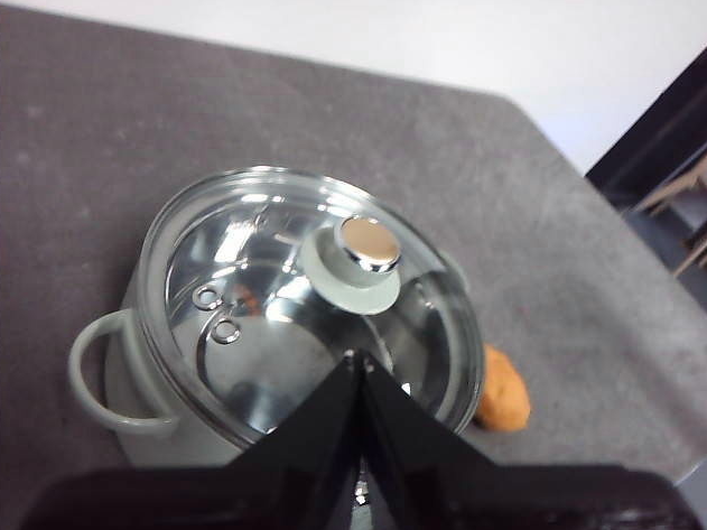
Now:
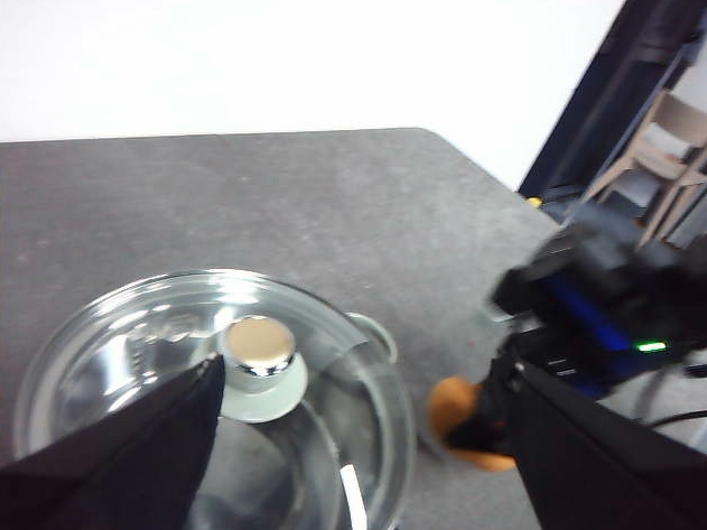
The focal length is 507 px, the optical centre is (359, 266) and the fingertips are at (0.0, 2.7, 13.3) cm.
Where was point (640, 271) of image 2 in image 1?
out of view
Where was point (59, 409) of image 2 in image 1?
[173, 262]
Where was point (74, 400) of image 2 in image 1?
[185, 258]
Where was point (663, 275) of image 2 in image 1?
out of view
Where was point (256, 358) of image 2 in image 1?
[365, 253]
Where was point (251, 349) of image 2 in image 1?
[362, 245]
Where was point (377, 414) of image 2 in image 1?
[447, 340]
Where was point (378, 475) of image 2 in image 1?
[441, 393]
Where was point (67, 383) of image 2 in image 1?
[182, 241]
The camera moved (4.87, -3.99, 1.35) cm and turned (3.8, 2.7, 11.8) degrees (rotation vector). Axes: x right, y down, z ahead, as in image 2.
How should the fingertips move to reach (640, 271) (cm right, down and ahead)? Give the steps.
In image 1: out of view, so can't triangulate
Estimated depth ≈ 30.7 cm
Right of the camera = (x − centre x) × depth ÷ focal length = (640 − 359) × 30.7 ÷ 507 = 17.0 cm
Down from the camera = (y − centre y) × depth ÷ focal length = (271 − 266) × 30.7 ÷ 507 = 0.3 cm
From the fingertips = (right, down, depth) − fingertips = (17.0, 0.3, 30.7) − (0.0, 2.7, 13.3) = (17.0, -2.4, 17.4) cm
Between the fingers? no
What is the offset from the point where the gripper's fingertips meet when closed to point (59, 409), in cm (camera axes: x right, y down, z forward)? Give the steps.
In image 1: (173, 262)
Lens distortion: small
Corrected for the turn = (173, 262) rotated by (-3.8, -2.7, -11.8) degrees = (151, 337)
Disparity in x = 151 − 59 = 92 px
Pixels from centre = 151 − 359 = -208 px
Depth = (focal length × move right − pixels from centre × move ahead) ÷ disparity = (507 × 4.87 − (-208) × 1.35) ÷ 92 = (2469.09 − (-280.8)) ÷ 92 = 2749.89 ÷ 92 = 29.9 cm
Right of the camera ≈ -17.5 cm
Down from the camera ≈ 8.4 cm
From the fingertips = (right, down, depth) − fingertips = (-17.5, 8.4, 29.9) − (0.0, 2.7, 13.3) = (-17.5, 5.7, 16.6) cm
Between the fingers? no
